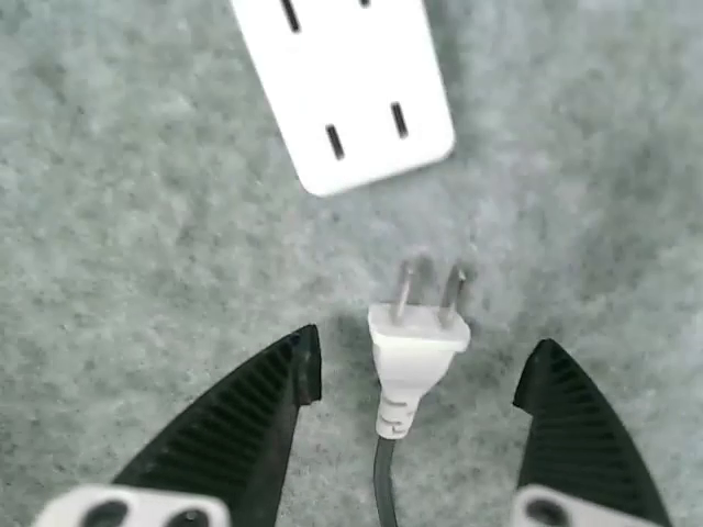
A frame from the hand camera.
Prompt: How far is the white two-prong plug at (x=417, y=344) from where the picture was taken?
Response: about 11.3 cm

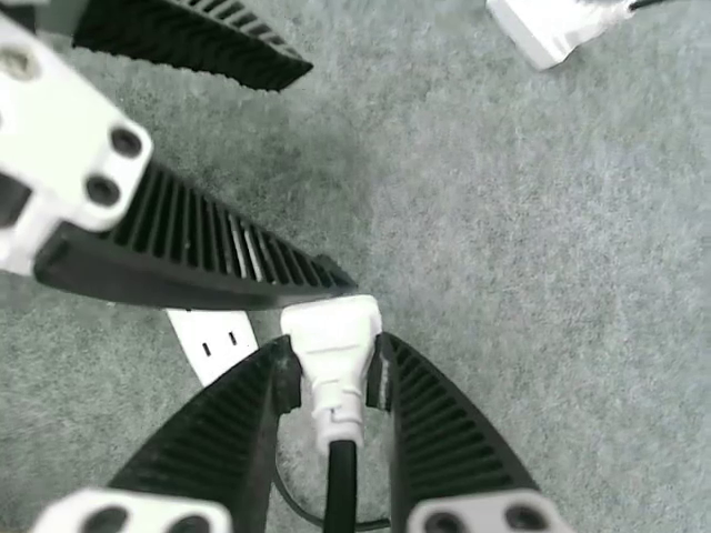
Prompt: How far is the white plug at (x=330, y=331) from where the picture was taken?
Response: about 11.5 cm

